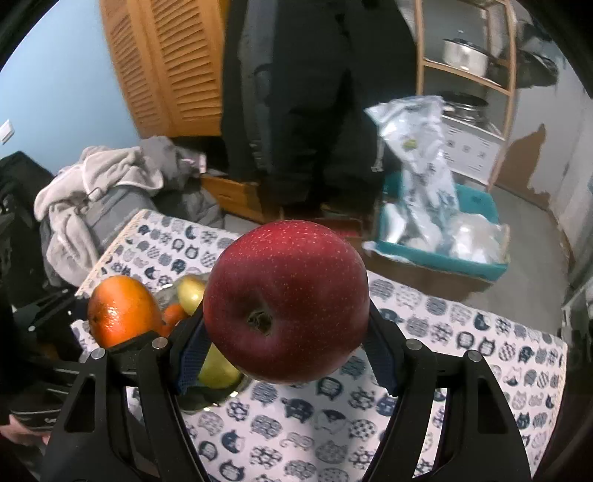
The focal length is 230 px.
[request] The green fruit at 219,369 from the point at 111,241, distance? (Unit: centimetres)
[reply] 52.5
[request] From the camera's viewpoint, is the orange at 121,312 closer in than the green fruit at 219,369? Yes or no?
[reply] yes
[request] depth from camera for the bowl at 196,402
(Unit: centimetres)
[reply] 26.8
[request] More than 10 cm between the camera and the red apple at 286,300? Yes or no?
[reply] no
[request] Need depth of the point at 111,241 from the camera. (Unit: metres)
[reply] 0.523
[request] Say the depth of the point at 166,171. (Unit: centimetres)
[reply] 74.4
